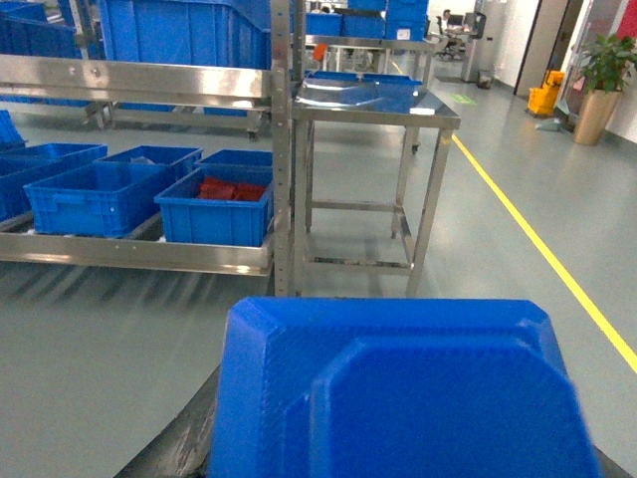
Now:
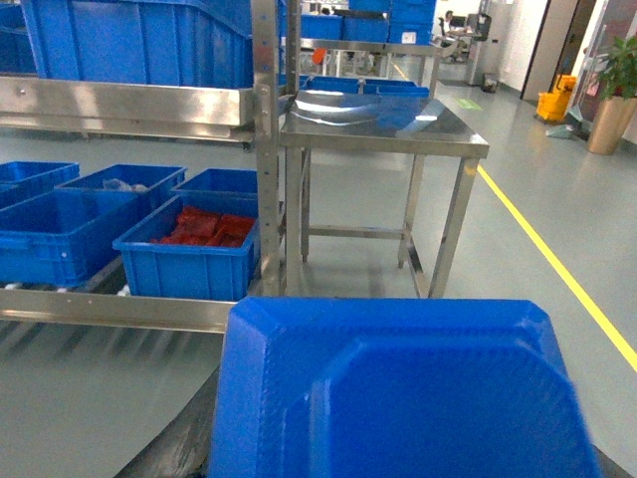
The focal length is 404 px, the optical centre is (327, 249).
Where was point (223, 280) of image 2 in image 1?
[244, 229]
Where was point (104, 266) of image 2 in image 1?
[142, 222]
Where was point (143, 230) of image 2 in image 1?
[175, 191]
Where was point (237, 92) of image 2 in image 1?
[260, 71]
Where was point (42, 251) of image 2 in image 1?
[94, 206]
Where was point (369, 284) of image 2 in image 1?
[365, 250]
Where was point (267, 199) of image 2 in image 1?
[280, 162]
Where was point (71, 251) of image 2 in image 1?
[118, 206]
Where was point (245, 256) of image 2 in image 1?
[262, 209]
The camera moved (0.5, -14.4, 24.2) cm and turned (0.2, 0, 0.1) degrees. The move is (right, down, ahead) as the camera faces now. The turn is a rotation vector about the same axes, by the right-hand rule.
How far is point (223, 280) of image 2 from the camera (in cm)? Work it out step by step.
Match in image 1: (244, 229)
Lens distortion: small
Without the rotation = (244, 229) rotated by (-0.2, 0, -0.1) degrees = (244, 231)
Disparity in y = 231 - 280 = -49 px
Pixels from centre = 231 - 249 = -18 px
Depth = (focal length × move down - pixels from centre × move ahead) / disparity = (404 × (-14.4) - (-18) × 24.2) / (-49) = (-5817.6 - (-435.6)) / (-49) = -5382 / (-49) = 109.8 cm
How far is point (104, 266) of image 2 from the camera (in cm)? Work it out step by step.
Match in image 1: (142, 222)
Lens distortion: small
Without the rotation = (142, 222) rotated by (-0.2, 0, -0.1) degrees = (142, 224)
Disparity in y = 224 - 266 = -42 px
Pixels from centre = 224 - 249 = -25 px
Depth = (focal length × move down - pixels from centre × move ahead) / disparity = (404 × (-14.4) - (-25) × 24.2) / (-42) = (-5817.6 - (-605)) / (-42) = -5212.6 / (-42) = 124.1 cm
